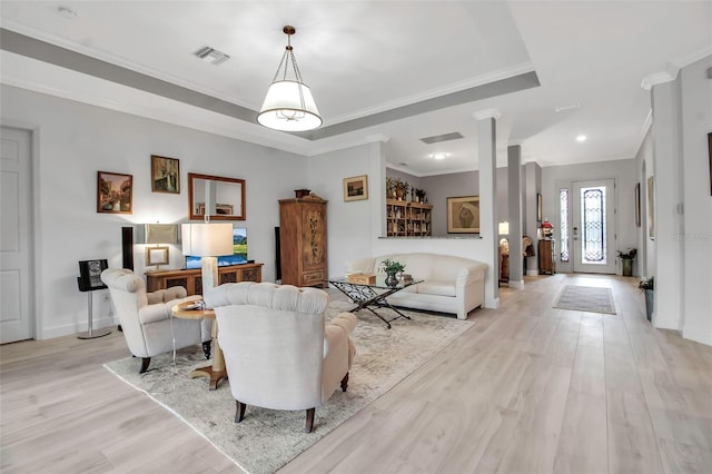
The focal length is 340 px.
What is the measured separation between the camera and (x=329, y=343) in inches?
81.6

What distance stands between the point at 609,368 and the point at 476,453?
181 centimetres

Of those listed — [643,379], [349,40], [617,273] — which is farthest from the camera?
[617,273]

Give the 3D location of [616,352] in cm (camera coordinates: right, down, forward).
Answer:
(247, 109, 323)

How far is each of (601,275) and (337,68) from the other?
8212 millimetres

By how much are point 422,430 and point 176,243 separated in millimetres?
4290

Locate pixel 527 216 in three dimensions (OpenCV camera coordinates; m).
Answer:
(4.34, -0.52, 8.62)

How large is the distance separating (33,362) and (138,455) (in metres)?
2.30

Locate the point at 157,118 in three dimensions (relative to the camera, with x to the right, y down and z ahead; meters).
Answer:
(-2.79, -1.67, 4.80)

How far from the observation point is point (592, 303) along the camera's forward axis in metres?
5.29

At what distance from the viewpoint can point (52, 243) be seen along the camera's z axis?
3934 millimetres

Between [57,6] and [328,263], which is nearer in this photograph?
[57,6]

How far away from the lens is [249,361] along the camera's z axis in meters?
1.99

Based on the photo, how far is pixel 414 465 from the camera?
1.72 meters

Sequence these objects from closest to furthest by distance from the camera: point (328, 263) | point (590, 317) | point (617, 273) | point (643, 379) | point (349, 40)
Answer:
1. point (643, 379)
2. point (349, 40)
3. point (590, 317)
4. point (328, 263)
5. point (617, 273)

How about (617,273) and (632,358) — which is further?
(617,273)

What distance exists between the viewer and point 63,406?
2379 millimetres

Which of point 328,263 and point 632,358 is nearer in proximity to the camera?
point 632,358

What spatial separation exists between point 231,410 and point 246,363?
1.73 feet

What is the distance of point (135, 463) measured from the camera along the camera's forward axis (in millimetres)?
1777

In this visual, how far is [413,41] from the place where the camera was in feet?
11.6

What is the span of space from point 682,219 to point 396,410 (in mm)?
3774

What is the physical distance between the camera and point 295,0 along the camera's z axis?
290 cm
